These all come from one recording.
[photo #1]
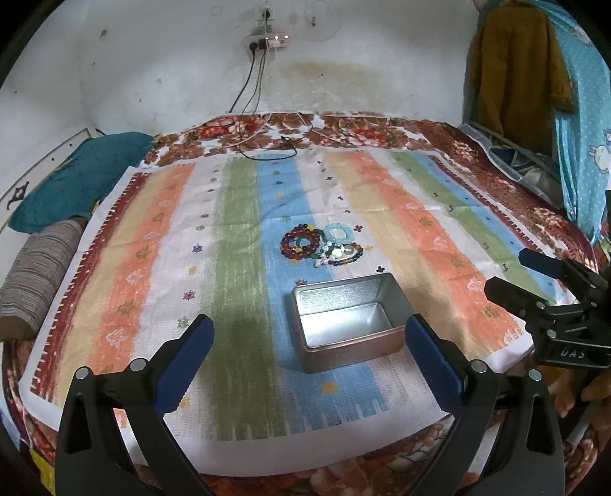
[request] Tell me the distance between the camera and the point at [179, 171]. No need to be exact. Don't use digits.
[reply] Sixty-seven centimetres
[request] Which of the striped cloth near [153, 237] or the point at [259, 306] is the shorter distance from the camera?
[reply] The point at [259, 306]
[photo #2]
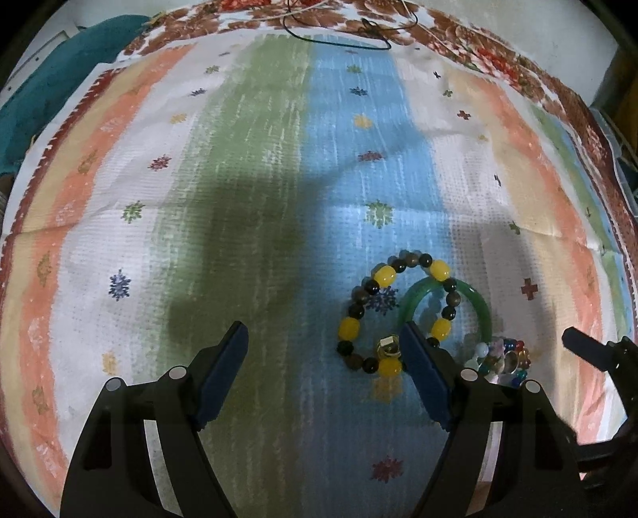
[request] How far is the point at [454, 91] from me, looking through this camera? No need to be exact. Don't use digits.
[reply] Twenty-six centimetres
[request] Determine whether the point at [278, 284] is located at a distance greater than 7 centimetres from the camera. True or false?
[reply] True
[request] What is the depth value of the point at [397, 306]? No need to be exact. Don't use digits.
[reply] Fifteen centimetres
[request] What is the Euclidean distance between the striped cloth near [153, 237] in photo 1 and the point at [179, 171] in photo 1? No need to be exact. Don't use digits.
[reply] Thirty-five centimetres
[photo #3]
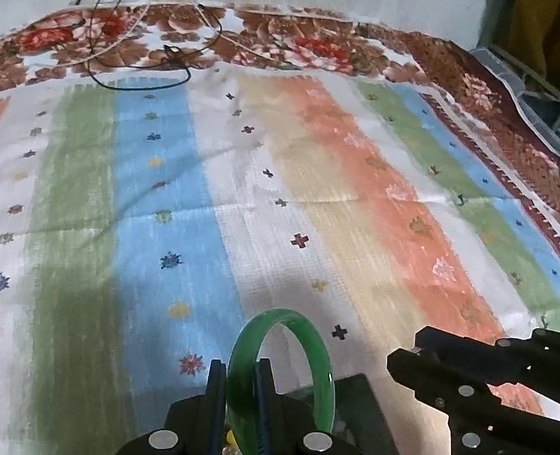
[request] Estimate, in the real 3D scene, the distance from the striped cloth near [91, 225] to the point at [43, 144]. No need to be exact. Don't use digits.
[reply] Twenty-one centimetres
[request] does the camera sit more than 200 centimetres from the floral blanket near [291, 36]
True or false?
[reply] False
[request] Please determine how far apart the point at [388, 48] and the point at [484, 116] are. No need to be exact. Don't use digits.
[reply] Thirty-four centimetres
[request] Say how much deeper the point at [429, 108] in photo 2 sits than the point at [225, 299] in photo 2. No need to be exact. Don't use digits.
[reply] Nine centimetres
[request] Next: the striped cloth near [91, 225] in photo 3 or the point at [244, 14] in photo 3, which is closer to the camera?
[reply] The striped cloth near [91, 225] in photo 3
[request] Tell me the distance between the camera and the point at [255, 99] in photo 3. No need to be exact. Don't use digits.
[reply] Sixty-three centimetres
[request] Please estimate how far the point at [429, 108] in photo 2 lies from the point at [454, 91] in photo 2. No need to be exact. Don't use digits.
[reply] Eleven centimetres
